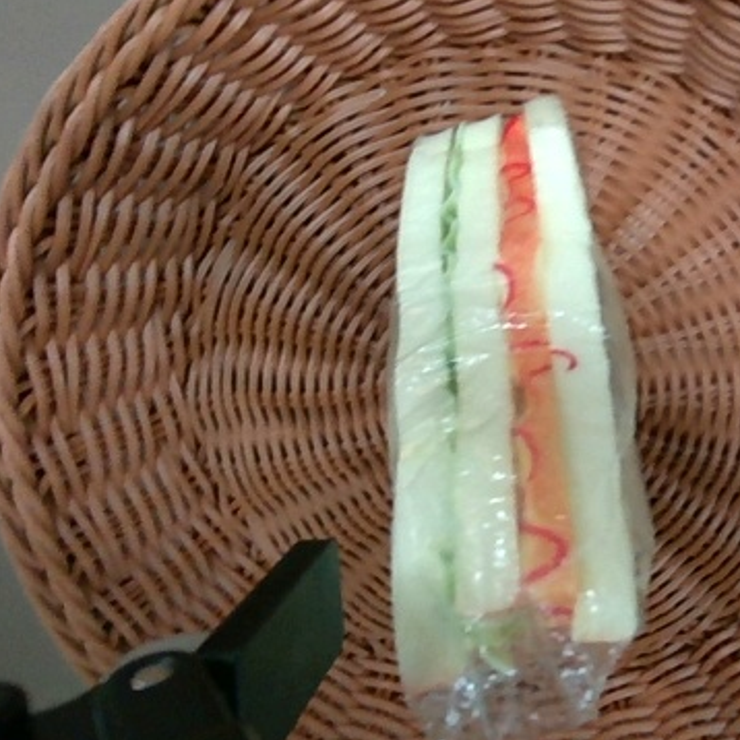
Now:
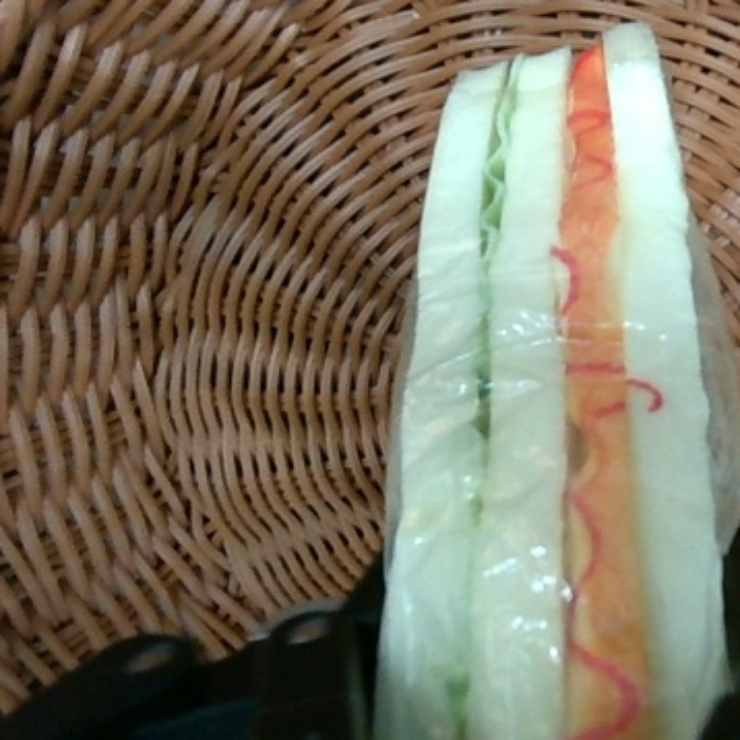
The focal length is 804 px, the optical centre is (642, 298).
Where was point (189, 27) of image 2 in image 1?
[210, 113]
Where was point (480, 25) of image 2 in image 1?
[433, 99]
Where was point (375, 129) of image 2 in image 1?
[354, 182]
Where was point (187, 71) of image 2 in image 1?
[208, 145]
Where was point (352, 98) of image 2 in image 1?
[336, 158]
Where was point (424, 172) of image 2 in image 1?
[395, 213]
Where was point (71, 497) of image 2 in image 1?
[126, 481]
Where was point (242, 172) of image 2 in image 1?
[252, 220]
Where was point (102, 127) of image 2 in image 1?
[145, 191]
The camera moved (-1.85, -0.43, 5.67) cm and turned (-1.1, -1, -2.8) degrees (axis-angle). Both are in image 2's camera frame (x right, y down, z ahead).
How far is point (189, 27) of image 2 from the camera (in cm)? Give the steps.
Match in image 1: (210, 113)
Lens distortion: small
Corrected for the turn = (210, 113) rotated by (1.1, 1, 2.8) degrees = (236, 78)
Shift in y = 78 - 27 = 51 px
Pixels from centre = 78 - 298 = -220 px
Depth = (focal length × move down - pixels from centre × move ahead) / shift = (804 × (-0.43) - (-220) × 5.67) / 51 = (-345.72 - (-1247.4)) / 51 = 901.68 / 51 = 17.7 cm
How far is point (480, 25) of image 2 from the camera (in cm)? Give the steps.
Match in image 1: (433, 99)
Lens distortion: small
Corrected for the turn = (433, 99) rotated by (1.1, 1, 2.8) degrees = (457, 74)
Shift in y = 74 - 25 = 49 px
Pixels from centre = 74 - 298 = -224 px
Depth = (focal length × move down - pixels from centre × move ahead) / shift = (804 × (-0.43) - (-224) × 5.67) / 49 = (-345.72 - (-1270.08)) / 49 = 924.36 / 49 = 18.9 cm
